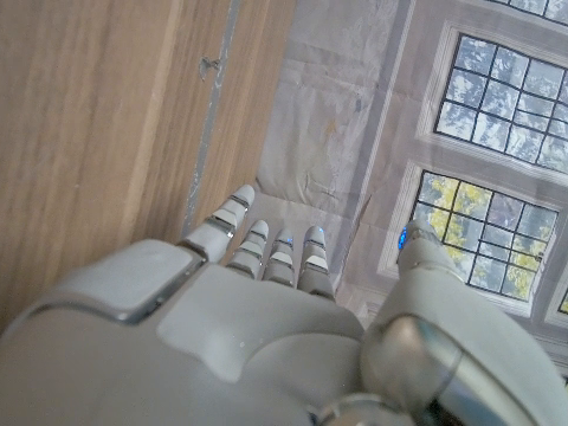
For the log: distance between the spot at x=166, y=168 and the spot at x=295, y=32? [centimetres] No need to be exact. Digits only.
44

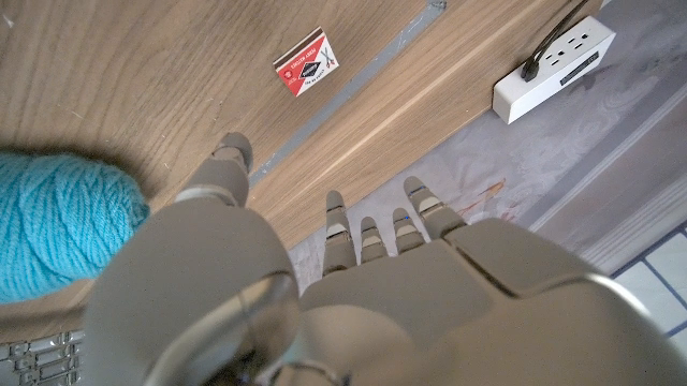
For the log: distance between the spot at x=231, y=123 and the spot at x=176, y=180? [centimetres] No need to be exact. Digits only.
10

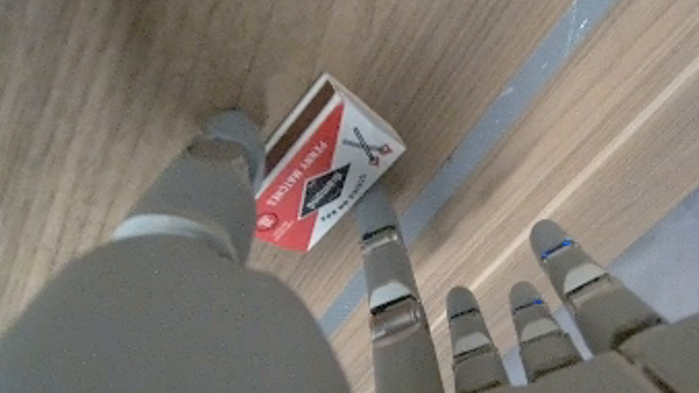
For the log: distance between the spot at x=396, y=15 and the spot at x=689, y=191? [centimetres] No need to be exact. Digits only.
34

